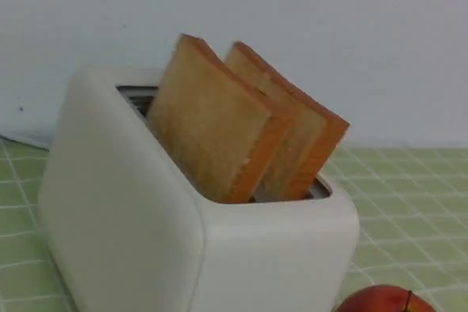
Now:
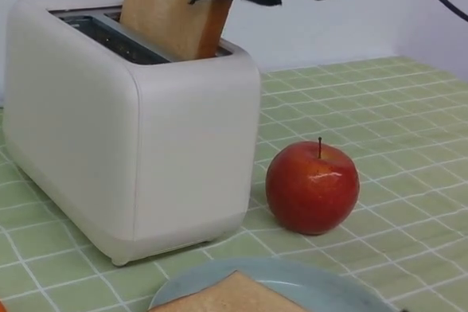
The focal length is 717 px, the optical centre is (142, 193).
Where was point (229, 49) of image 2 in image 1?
[327, 186]
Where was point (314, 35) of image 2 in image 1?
[407, 112]
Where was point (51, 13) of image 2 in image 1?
[120, 90]
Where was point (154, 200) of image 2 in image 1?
out of view
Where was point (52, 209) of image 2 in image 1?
[74, 310]
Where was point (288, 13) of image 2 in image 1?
[383, 85]
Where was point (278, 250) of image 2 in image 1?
out of view
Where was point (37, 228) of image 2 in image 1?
out of view
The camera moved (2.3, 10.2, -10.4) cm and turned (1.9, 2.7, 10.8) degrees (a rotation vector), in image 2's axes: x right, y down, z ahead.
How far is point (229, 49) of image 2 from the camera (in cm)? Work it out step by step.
In image 1: (327, 186)
Lens distortion: small
Corrected for the turn = (327, 186) rotated by (-1.9, -2.7, -10.8) degrees = (289, 179)
Parallax in y = 179 − 49 = 130 px
Pixels from centre = 179 − 193 = -14 px
Depth = (focal length × move down − pixels from centre × move ahead) ÷ parallax = (717 × 10.2 − (-14) × (-10.4)) ÷ 130 = (7313.4 − 145.6) ÷ 130 = 7167.8 ÷ 130 = 55.1 cm
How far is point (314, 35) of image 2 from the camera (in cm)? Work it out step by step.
In image 1: (407, 112)
Lens distortion: small
Corrected for the turn = (407, 112) rotated by (-1.9, -2.7, -10.8) degrees = (351, 93)
Parallax in y = 93 − 35 = 58 px
Pixels from centre = 93 − 193 = -100 px
Depth = (focal length × move down − pixels from centre × move ahead) ÷ parallax = (717 × 10.2 − (-100) × (-10.4)) ÷ 58 = (7313.4 − 1040) ÷ 58 = 6273.4 ÷ 58 = 108.2 cm
